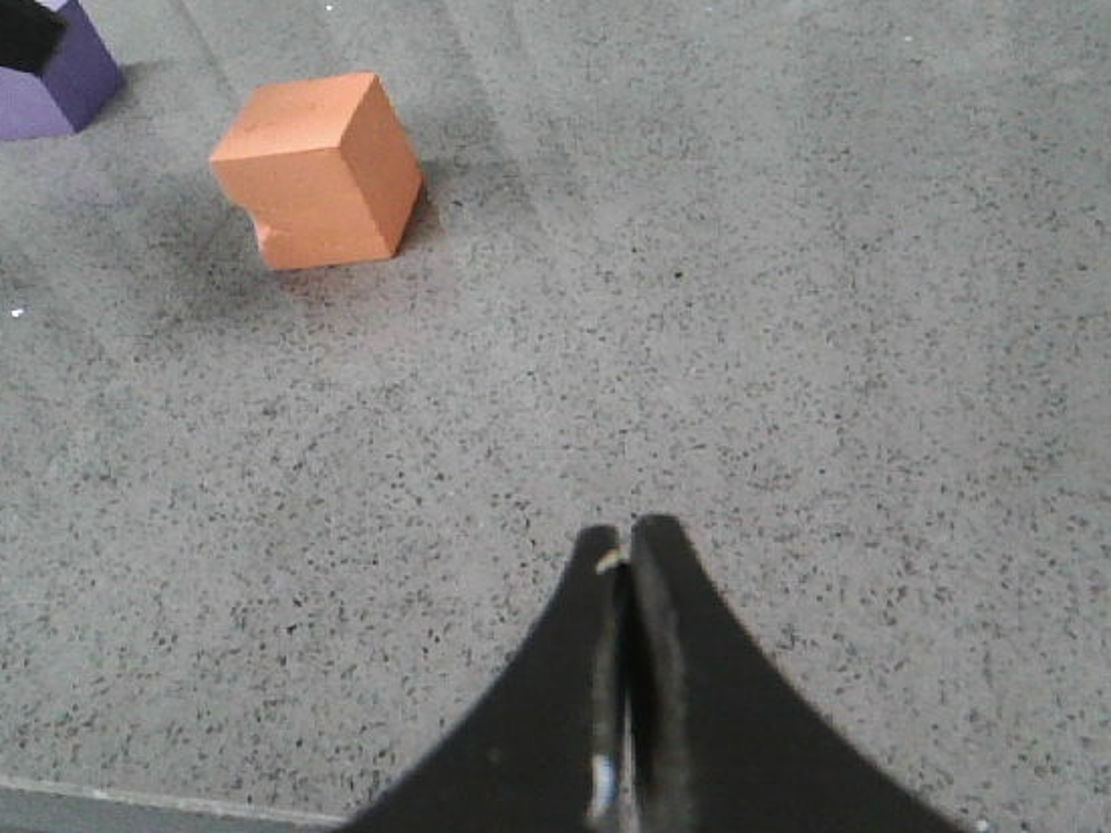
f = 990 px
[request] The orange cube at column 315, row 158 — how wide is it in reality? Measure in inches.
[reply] Roughly 3.4 in.
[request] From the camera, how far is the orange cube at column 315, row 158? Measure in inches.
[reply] 16.1 in from the camera.
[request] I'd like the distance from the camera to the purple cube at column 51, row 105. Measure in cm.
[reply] Depth: 58.5 cm.
